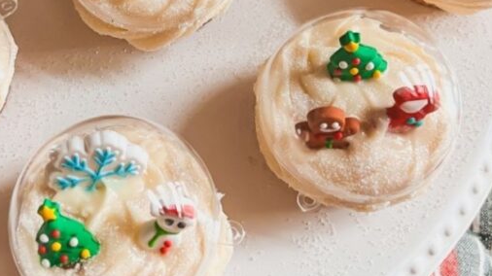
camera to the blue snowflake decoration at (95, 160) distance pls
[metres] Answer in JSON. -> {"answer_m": 0.478}
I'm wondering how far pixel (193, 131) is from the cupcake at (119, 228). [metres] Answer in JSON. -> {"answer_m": 0.055}
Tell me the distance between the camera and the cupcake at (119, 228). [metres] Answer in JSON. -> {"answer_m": 0.476}
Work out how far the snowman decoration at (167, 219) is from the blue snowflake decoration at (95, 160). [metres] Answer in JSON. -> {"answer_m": 0.035}
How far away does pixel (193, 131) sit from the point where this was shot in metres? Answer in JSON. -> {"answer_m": 0.512}
